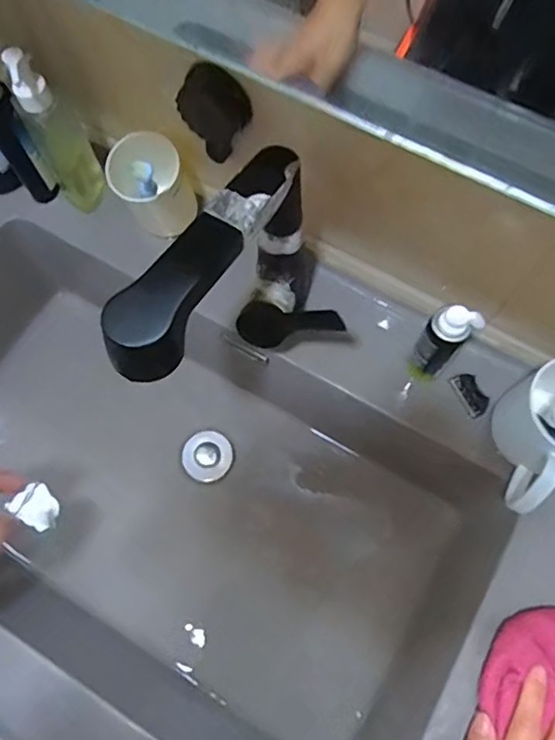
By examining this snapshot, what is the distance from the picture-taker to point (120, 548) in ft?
2.247

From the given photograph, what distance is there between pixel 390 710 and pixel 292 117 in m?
0.525

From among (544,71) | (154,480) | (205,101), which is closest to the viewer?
(205,101)

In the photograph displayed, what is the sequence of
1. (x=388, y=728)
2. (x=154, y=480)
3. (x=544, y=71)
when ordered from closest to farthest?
(x=388, y=728) → (x=544, y=71) → (x=154, y=480)

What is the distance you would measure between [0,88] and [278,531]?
570 mm

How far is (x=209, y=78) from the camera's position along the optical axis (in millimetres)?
403

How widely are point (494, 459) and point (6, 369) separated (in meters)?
0.557

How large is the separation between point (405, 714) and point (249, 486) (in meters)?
0.321

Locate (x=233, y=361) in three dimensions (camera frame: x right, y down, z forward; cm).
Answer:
(-5.5, -1.1, 68.4)

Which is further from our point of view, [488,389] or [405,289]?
[405,289]

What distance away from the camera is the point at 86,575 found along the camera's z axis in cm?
67.0

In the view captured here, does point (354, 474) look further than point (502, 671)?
Yes

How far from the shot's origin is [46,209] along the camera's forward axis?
0.607m

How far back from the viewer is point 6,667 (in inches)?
18.36

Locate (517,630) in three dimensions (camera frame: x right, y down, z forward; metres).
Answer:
(0.191, 0.208, 0.440)

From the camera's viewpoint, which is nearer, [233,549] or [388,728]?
[388,728]

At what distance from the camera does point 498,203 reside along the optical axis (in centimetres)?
50.3

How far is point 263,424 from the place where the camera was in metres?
0.718

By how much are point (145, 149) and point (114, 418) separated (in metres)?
0.309

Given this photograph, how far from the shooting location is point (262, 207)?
0.359 m

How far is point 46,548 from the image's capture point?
64.9 cm

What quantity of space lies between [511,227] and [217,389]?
378 millimetres

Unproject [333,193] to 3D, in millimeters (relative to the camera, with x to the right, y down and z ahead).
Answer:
(51, -161, 504)
